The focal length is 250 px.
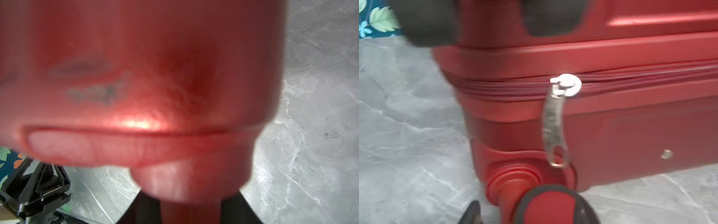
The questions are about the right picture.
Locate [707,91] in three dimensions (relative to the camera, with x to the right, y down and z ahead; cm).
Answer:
(11.1, -1.4, 16.7)

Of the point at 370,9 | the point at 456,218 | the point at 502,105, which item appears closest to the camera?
the point at 502,105

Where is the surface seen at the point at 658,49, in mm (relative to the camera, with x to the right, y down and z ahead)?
(68, -34, 141)

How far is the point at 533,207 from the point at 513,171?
0.028 meters

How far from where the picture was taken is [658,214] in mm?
221

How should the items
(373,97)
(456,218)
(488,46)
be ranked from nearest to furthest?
(488,46) → (456,218) → (373,97)

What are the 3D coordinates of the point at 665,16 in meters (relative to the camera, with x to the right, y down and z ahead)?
(0.069, -0.049, 0.131)

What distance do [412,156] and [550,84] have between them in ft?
0.617

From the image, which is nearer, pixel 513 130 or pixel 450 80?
pixel 450 80

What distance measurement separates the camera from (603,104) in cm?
15.7

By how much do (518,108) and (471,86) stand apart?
0.028 m

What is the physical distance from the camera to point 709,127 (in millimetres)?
207

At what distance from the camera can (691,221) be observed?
21.9 centimetres

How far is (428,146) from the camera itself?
0.873ft

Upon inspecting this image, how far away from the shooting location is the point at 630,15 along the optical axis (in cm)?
12.7

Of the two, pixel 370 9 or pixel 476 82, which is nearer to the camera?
pixel 476 82

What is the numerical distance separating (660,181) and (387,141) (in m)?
0.276

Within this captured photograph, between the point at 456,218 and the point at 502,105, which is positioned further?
the point at 456,218

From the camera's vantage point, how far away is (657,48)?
0.461 feet

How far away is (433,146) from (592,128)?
0.575ft

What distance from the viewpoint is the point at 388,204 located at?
0.220 m

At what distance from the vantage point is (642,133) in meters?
0.193

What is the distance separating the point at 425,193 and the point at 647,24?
21.5 cm
